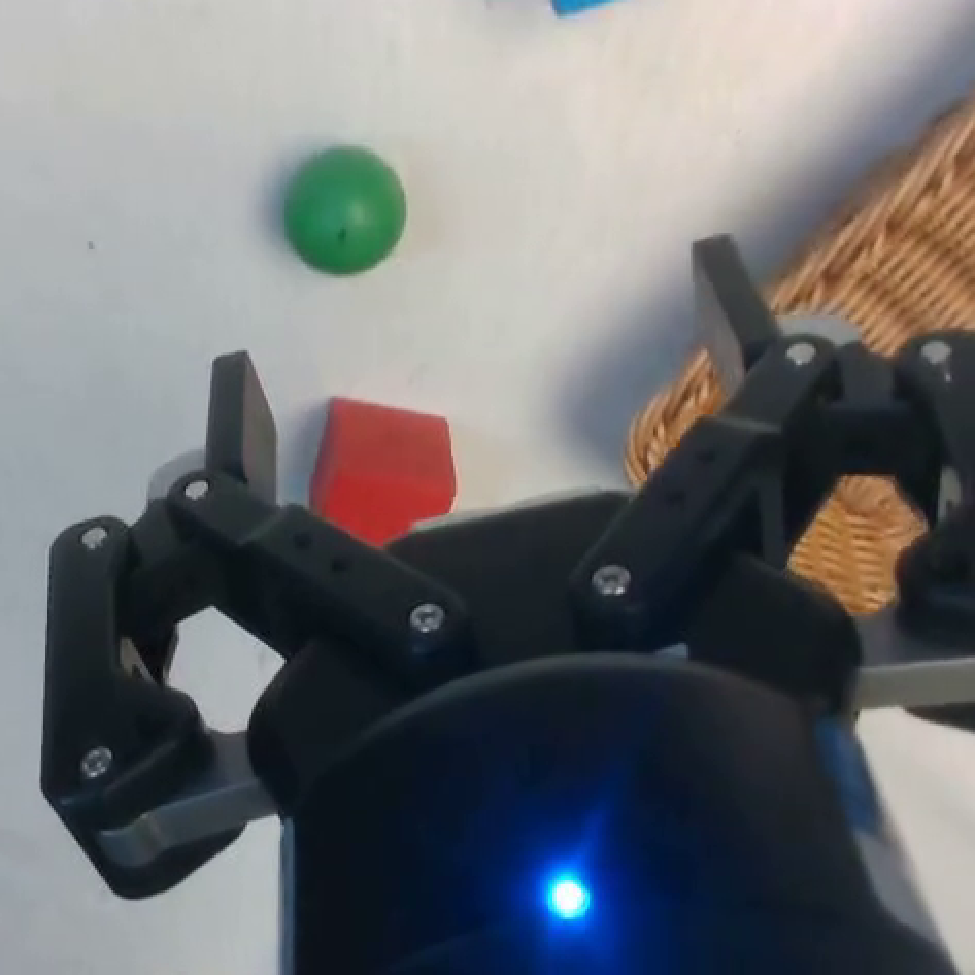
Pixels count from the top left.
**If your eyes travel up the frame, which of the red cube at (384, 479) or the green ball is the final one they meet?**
the green ball

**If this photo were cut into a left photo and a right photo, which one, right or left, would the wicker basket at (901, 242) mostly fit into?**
right

